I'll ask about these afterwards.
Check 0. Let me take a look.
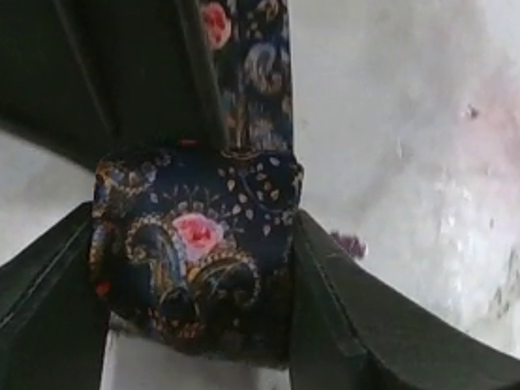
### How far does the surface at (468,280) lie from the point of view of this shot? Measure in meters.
The range from the camera to the surface at (468,280) is 0.186m.

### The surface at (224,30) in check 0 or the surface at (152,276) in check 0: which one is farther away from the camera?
As for the surface at (224,30) in check 0 and the surface at (152,276) in check 0, the farther away is the surface at (224,30) in check 0.

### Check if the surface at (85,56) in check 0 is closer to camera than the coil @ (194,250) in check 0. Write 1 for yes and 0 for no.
0

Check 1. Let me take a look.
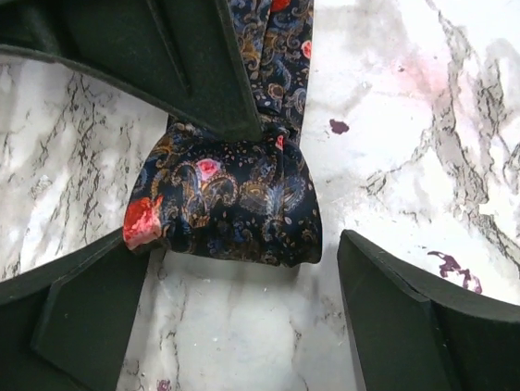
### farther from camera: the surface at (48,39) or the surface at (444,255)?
Between the surface at (48,39) and the surface at (444,255), the object deeper in the scene is the surface at (444,255).

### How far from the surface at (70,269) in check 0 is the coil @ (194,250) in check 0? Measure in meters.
Between the coil @ (194,250) in check 0 and the surface at (70,269) in check 0, the distance is 0.019m.

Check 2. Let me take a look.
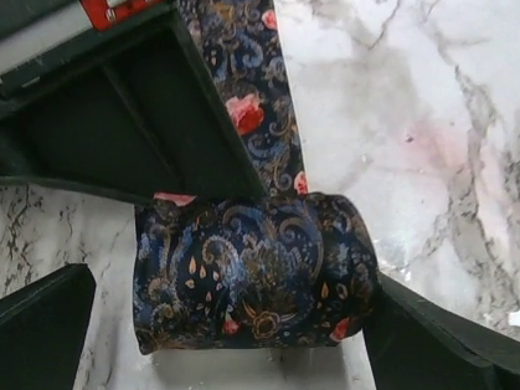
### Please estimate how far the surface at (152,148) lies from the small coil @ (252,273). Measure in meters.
The direct distance between the surface at (152,148) and the small coil @ (252,273) works out to 0.055m.

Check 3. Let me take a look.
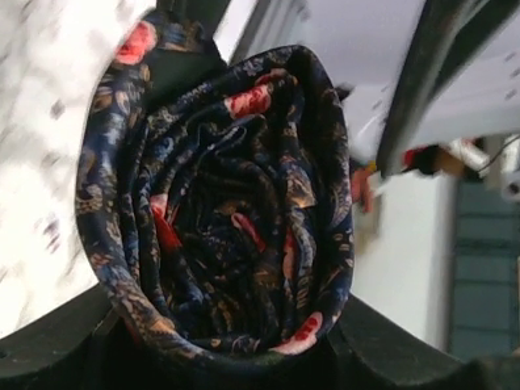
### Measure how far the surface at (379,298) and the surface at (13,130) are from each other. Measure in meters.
Measured point to point, the surface at (379,298) and the surface at (13,130) are 2.376m apart.

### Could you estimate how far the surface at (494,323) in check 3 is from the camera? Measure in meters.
In camera coordinates, the surface at (494,323) in check 3 has a depth of 2.286m.

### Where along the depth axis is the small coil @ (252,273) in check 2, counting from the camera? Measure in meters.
Along the camera's viewing axis, the small coil @ (252,273) in check 2 is 0.121m out.

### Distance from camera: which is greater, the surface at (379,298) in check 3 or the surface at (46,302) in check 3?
As for the surface at (379,298) in check 3 and the surface at (46,302) in check 3, the farther away is the surface at (379,298) in check 3.

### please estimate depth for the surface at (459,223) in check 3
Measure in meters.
The surface at (459,223) in check 3 lies at roughly 2.572m from the camera.

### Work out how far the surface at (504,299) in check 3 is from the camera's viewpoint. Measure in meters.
The camera sees the surface at (504,299) in check 3 at a depth of 2.315m.

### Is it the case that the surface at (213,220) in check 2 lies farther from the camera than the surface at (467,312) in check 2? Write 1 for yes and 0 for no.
0

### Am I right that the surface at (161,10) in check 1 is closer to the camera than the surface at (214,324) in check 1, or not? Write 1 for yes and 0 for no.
1

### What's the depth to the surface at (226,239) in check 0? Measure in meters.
The camera sees the surface at (226,239) in check 0 at a depth of 0.115m.

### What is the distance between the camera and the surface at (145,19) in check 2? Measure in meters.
Relative to the camera, the surface at (145,19) in check 2 sits at a depth of 0.120m.

